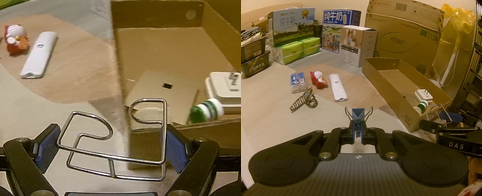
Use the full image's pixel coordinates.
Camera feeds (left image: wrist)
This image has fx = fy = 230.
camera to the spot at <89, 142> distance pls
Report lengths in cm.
26.8
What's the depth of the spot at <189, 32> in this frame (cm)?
47.4
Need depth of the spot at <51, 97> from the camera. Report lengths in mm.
323
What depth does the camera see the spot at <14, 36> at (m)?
0.399
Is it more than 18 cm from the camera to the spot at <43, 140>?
nope
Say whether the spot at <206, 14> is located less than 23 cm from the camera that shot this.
nope
